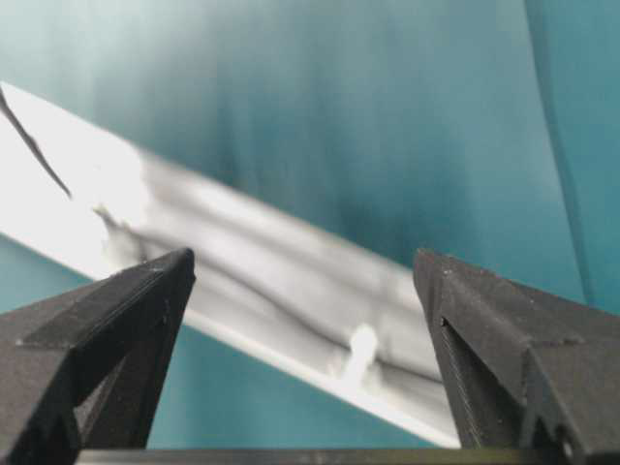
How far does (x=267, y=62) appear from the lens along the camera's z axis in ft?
1.13

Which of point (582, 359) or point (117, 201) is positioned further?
point (117, 201)

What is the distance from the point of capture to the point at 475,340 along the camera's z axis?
11.0cm

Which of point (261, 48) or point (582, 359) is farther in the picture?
point (261, 48)

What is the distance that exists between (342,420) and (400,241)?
0.301 ft

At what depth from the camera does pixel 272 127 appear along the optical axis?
336mm

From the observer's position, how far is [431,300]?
14.3cm

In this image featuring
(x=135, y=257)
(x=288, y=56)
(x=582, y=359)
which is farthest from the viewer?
(x=288, y=56)

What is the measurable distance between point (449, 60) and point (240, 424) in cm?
21.7

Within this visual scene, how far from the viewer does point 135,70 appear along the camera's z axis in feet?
1.15

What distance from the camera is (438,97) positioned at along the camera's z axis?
0.33m

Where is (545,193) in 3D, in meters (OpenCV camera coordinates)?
(0.120, -0.025, 0.316)

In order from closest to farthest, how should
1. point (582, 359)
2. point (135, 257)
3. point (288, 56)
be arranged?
1. point (582, 359)
2. point (135, 257)
3. point (288, 56)

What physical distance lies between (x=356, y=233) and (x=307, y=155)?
5.0 cm

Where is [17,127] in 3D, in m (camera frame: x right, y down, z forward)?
(-0.147, -0.058, 0.320)

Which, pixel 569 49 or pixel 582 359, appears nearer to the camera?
pixel 582 359

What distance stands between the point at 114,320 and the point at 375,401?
20.3 cm

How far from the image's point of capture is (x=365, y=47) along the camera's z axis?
0.34 metres

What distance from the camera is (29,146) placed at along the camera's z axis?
31.6 cm

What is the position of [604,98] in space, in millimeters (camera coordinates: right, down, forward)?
(154, -75, 326)

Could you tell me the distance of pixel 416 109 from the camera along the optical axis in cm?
33.2

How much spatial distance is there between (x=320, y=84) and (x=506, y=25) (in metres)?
0.10

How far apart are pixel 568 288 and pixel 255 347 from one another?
0.15 meters
